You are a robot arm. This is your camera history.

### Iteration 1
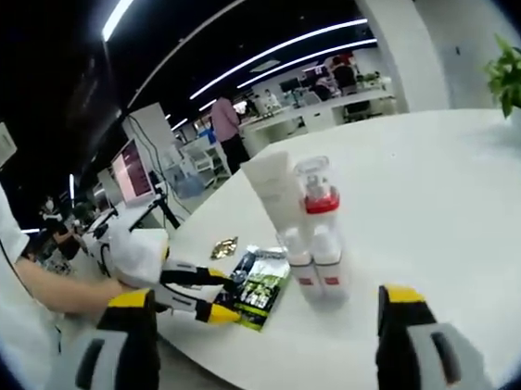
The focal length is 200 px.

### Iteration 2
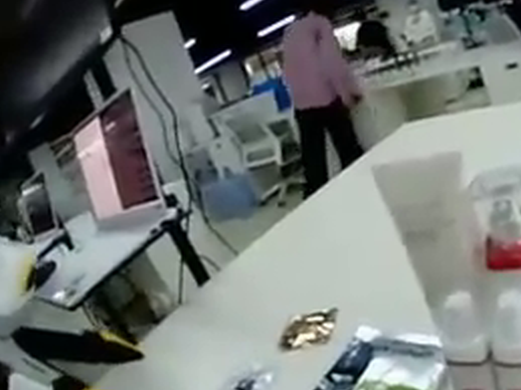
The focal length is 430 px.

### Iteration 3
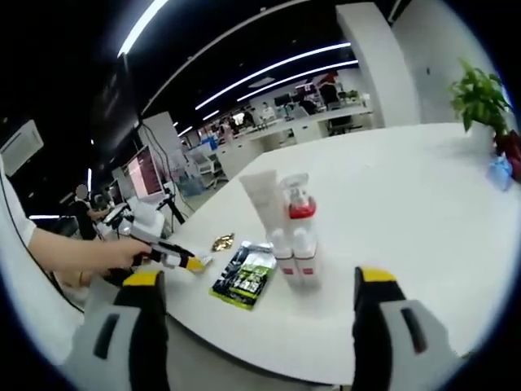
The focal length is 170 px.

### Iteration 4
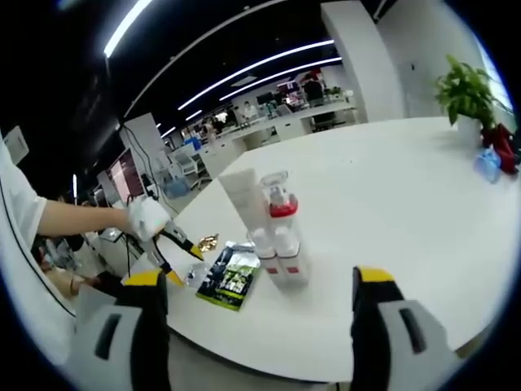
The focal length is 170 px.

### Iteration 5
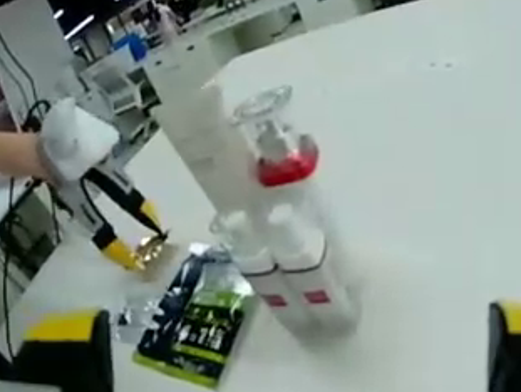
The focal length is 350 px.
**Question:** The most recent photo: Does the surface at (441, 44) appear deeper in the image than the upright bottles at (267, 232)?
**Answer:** Yep.

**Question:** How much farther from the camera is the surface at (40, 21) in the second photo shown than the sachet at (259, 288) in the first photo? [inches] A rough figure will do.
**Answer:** 14 inches.

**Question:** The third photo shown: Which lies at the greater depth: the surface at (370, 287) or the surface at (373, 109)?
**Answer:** The surface at (373, 109).

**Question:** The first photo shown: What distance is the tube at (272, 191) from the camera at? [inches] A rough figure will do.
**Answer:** 8 inches.

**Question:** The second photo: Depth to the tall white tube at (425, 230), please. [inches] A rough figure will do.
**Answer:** 9 inches.

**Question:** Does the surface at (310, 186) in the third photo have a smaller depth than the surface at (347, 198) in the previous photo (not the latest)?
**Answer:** Nope.

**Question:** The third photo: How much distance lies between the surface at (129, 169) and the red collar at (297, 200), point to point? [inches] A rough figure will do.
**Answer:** 37 inches.

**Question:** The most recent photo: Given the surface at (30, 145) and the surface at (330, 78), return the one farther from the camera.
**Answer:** The surface at (330, 78).

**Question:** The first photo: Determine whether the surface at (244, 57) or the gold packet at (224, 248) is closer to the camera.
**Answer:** The gold packet at (224, 248).

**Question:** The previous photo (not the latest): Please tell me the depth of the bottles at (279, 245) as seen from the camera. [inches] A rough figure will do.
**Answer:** 8 inches.

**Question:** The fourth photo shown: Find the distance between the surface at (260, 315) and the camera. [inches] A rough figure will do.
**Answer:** 8 inches.

